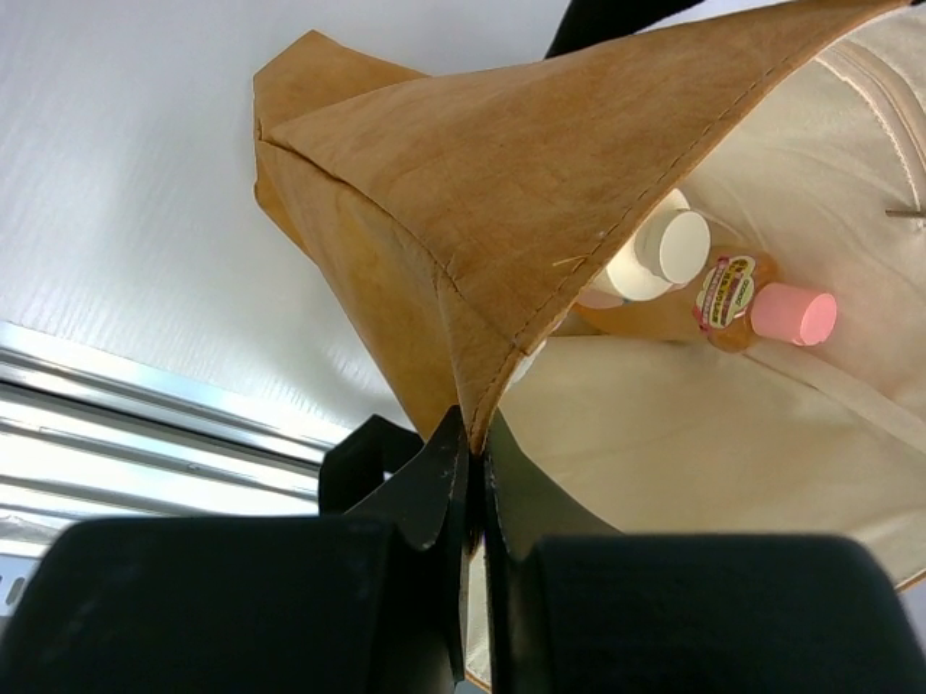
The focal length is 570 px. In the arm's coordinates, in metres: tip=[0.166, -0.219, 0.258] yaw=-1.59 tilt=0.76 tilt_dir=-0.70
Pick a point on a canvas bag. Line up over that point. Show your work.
Canvas bag: pixel (457, 203)
Spot straight below the gripper: (275, 277)
Gap right in the picture ≈ 0.005 m
Gap up in the picture ≈ 0.055 m
Picture right, in the arm's axes = (cos(yaw), sin(yaw)) = (cos(-1.59), sin(-1.59)) = (-0.019, -1.000)
Picture up, in the arm's axes = (-sin(yaw), cos(yaw)) = (1.000, -0.019)
Move = gap right × picture right + gap up × picture up = 0.005 × (-0.019, -1.000) + 0.055 × (1.000, -0.019) = (0.055, -0.006) m
Target = tip + move = (0.166, -0.219) + (0.055, -0.006) = (0.221, -0.225) m
Length of the move = √(0.055² + (-0.006)²) = 0.055 m
Lined up to begin with (within 0.02 m)? 0.055 ≥ 0.02, so no
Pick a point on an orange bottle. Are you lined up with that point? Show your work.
Orange bottle: pixel (738, 304)
Spot straight below the gripper: (275, 277)
Gap right in the picture ≈ 0.218 m
Gap up in the picture ≈ -0.011 m
Picture right, in the arm's axes = (cos(yaw), sin(yaw)) = (cos(-1.59), sin(-1.59)) = (-0.019, -1.000)
Picture up, in the arm's axes = (-sin(yaw), cos(yaw)) = (1.000, -0.019)
Move = gap right × picture right + gap up × picture up = 0.218 × (-0.019, -1.000) + (-0.011) × (1.000, -0.019) = (-0.015, -0.218) m
Target = tip + move = (0.166, -0.219) + (-0.015, -0.218) = (0.151, -0.437) m
Length of the move = √((-0.015)² + (-0.218)²) = 0.219 m
Lined up (within 0.02 m)? 0.219 ≥ 0.02, so no
